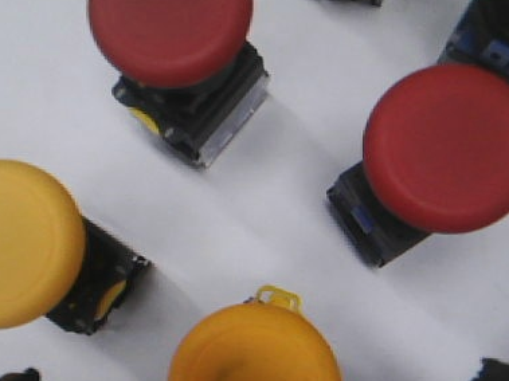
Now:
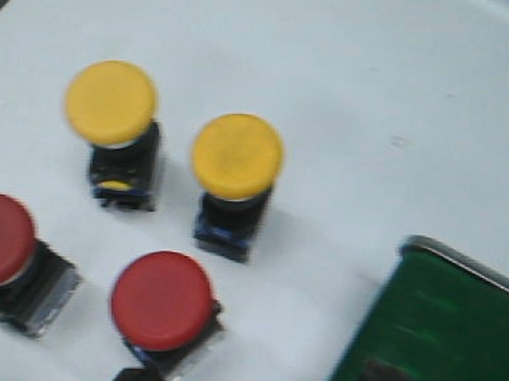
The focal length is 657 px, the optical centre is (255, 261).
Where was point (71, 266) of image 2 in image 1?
[265, 74]
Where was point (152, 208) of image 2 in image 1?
[378, 1]
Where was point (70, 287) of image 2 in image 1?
[254, 105]
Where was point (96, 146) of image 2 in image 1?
out of view
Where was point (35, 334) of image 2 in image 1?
[203, 165]
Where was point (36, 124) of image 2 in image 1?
out of view
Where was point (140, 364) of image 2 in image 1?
[338, 229]
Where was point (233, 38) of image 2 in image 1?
out of view
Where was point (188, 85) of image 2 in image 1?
out of view
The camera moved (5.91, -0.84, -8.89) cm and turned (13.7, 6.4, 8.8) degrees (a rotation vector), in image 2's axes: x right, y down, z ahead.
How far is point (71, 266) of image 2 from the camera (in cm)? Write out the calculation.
In image 1: (265, 74)
Lens distortion: small
Without the rotation = (265, 74) rotated by (-13.7, -6.4, -8.8) degrees = (176, 241)
Disparity in x = 176 - 71 = 105 px
Pixels from centre = 176 - 255 = -79 px
Depth = (focal length × move right - pixels from centre × move ahead) / disparity = (657 × 5.91 - (-79) × (-8.89)) / 105 = (3882.87 - 702.31) / 105 = 3180.56 / 105 = 30.3 cm
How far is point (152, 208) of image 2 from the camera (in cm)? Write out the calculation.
In image 1: (378, 1)
Lens distortion: small
Without the rotation = (378, 1) rotated by (-13.7, -6.4, -8.8) degrees = (271, 163)
Disparity in x = 271 - 152 = 119 px
Pixels from centre = 271 - 255 = 16 px
Depth = (focal length × move right - pixels from centre × move ahead) / disparity = (657 × 5.91 - 16 × (-8.89)) / 119 = (3882.87 - (-142.24)) / 119 = 4025.11 / 119 = 33.8 cm
